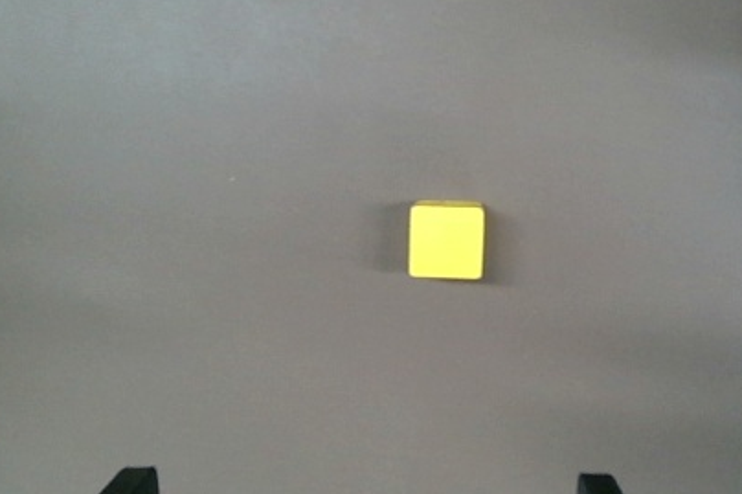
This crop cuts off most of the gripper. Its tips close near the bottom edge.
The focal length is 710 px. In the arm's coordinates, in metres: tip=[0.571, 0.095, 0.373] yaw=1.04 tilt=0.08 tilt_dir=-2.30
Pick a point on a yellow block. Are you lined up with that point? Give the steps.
Yellow block: pixel (447, 230)
Where the gripper would land: (440, 269)
Gap right in the picture ≈ 0.004 m
Gap up in the picture ≈ 0.028 m
Picture right, in the arm's axes = (cos(yaw), sin(yaw)) = (cos(1.04), sin(1.04)) = (0.506, 0.862)
Picture up, in the arm's axes = (-sin(yaw), cos(yaw)) = (-0.862, 0.506)
Move = gap right × picture right + gap up × picture up = 0.004 × (0.506, 0.862) + 0.028 × (-0.862, 0.506) = (-0.022, 0.018) m
New position = tip + move = (0.571, 0.095) + (-0.022, 0.018) = (0.549, 0.113) m
Length of the move = √((-0.022)² + 0.018²) = 0.028 m
Lined up (within 0.02 m)? 0.028 ≥ 0.02, so no
